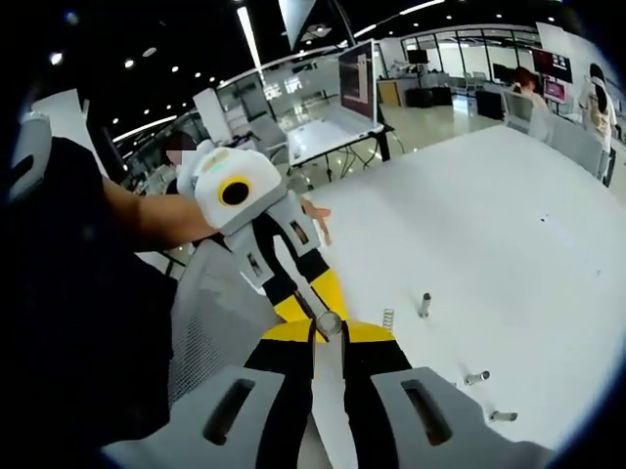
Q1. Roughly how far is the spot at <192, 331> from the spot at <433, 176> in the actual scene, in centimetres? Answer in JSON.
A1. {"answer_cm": 63.7}

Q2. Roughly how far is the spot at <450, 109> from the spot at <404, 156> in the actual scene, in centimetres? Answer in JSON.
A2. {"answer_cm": 473.7}

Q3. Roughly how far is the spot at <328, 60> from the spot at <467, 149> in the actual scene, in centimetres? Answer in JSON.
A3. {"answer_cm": 499.7}

